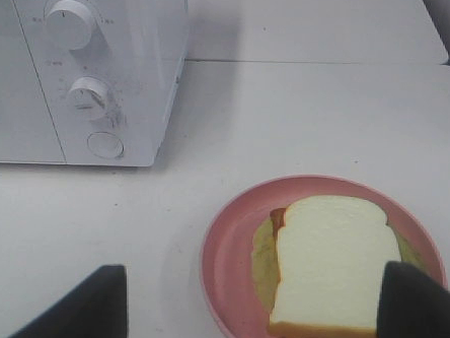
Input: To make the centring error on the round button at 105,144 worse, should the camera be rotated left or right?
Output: right
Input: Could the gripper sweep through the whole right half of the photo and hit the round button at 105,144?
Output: no
